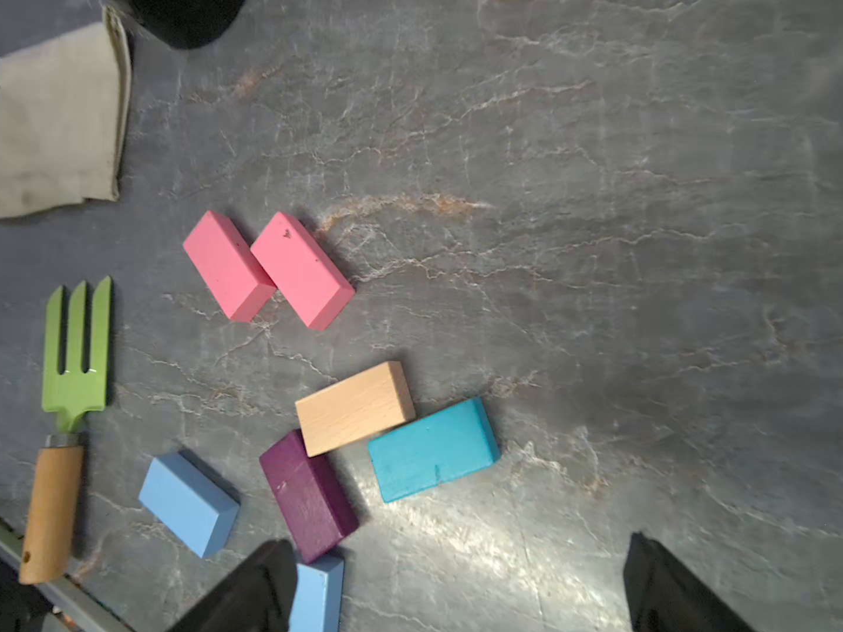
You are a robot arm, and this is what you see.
the tan block at column 365, row 404 from gripper fingertips (cm) ... 11.5
the dark purple block at column 310, row 497 from gripper fingertips (cm) ... 13.6
the black vase from gripper fingertips (cm) ... 32.3
the cream glove from gripper fingertips (cm) ... 43.9
the pink brick at column 239, row 284 from gripper fingertips (cm) ... 19.8
